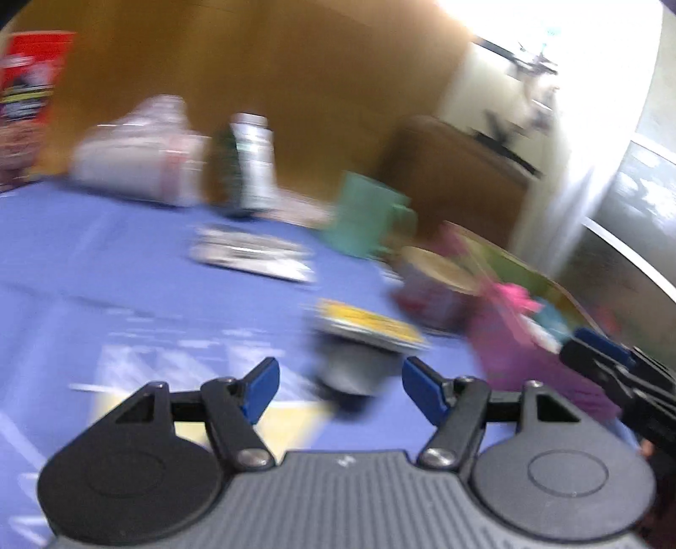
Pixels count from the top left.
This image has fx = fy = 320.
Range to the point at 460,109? I'd estimate 42.7 centimetres.
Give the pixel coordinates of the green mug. 368,220
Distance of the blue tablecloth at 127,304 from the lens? I'd say 16.9 centimetres.
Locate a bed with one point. I don't see the bed anywhere in the frame.
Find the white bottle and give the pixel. 254,161
